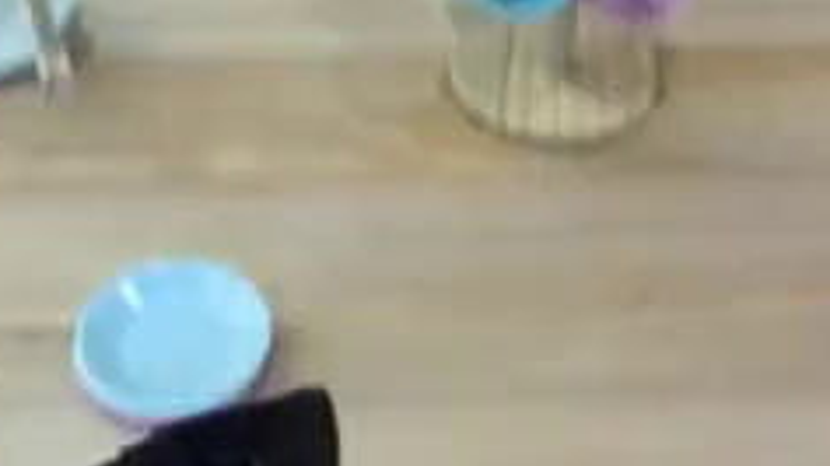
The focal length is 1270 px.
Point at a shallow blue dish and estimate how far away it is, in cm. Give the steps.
Location: (173, 324)
Opposite edges: (75, 343), (271, 343)
Apparent span = 271 - 75 = 196 px
True span ≈ 7.9 cm
Depth = focal length · true span / apparent span = 1270 · 7.9 / 196 = 51.2 cm
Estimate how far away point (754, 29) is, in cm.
65.8
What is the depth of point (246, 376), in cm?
50.1
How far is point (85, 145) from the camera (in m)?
0.610
